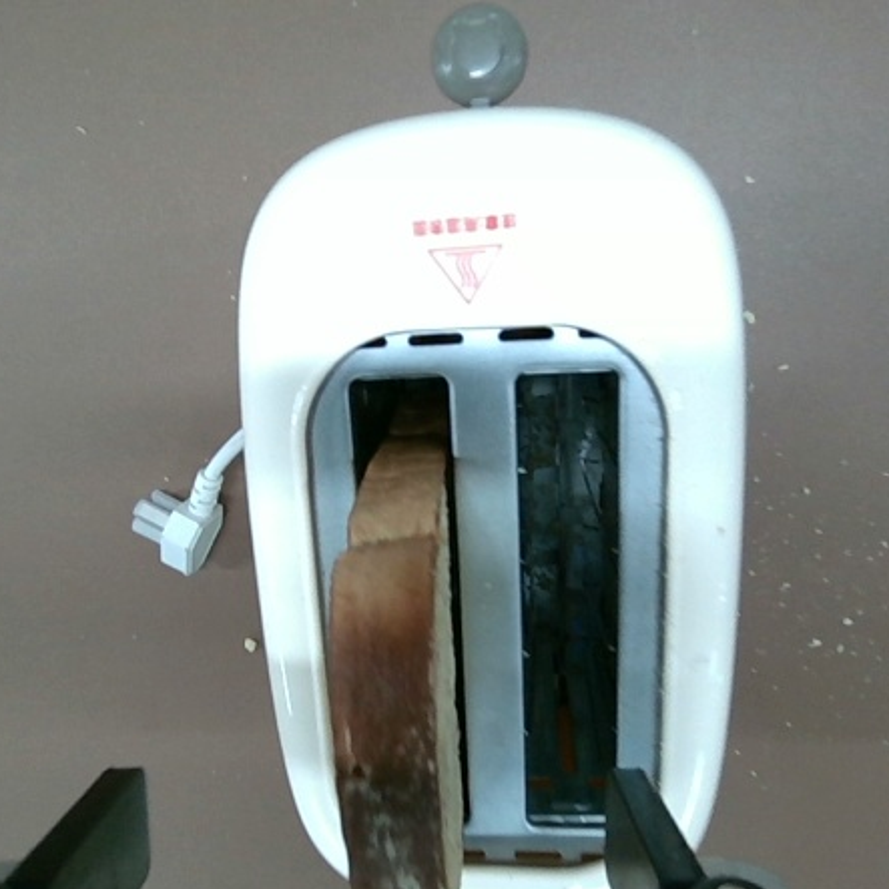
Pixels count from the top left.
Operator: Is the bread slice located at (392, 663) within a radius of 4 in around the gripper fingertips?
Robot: yes
